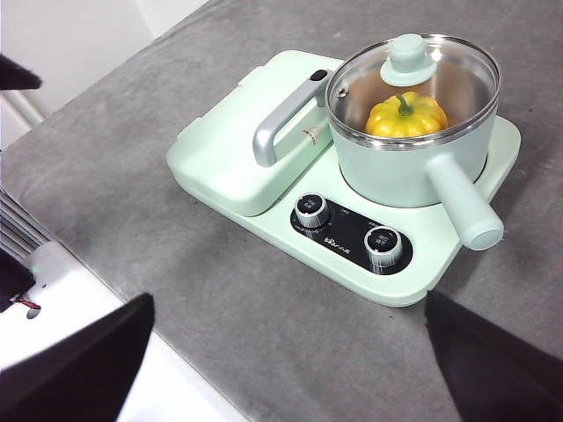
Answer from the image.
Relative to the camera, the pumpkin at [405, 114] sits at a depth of 0.404 m.
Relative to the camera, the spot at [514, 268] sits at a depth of 0.387 m.
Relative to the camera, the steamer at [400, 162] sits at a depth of 0.347 m.
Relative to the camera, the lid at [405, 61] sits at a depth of 0.333 m.
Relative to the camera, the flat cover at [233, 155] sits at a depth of 0.460 m.
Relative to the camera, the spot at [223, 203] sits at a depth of 0.449 m.
